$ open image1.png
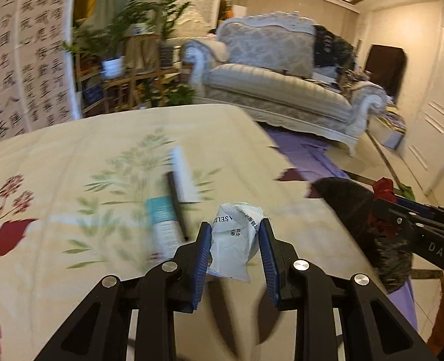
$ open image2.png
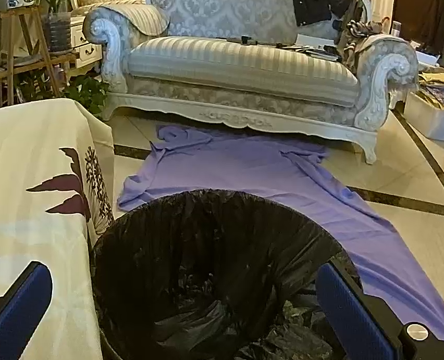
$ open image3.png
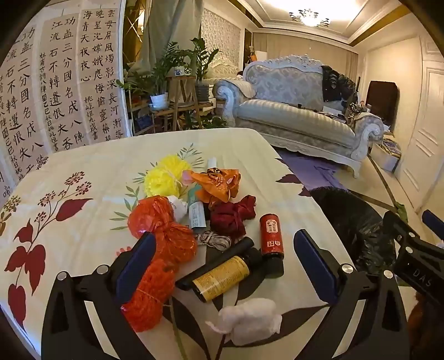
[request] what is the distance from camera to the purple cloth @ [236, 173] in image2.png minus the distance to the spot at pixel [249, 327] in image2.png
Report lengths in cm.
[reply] Approx. 111.6 centimetres.
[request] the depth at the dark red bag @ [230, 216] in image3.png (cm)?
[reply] Approx. 17.9 centimetres.
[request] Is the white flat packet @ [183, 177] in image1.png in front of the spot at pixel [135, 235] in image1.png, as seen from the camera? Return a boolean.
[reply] False
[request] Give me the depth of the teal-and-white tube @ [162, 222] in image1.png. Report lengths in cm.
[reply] Approx. 17.6 centimetres.
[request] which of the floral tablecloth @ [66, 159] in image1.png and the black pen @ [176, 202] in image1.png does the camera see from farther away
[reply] The floral tablecloth.
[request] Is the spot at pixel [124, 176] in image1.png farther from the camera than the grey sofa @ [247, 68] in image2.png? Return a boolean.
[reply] False
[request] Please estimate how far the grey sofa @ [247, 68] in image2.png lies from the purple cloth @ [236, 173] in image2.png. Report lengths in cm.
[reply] Approx. 54.7 centimetres.
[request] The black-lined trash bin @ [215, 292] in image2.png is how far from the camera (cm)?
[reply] Approx. 41.9 centimetres.
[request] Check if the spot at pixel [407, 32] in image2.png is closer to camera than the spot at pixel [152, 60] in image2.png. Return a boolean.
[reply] False
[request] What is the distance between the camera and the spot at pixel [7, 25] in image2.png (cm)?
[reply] Approx. 116.9 centimetres.
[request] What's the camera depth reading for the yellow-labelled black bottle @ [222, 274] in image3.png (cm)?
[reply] Approx. 13.2 centimetres.
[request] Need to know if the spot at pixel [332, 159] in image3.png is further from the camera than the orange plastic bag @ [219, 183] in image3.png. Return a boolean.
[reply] True
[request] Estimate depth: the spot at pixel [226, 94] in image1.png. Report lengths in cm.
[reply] Approx. 164.3 centimetres.
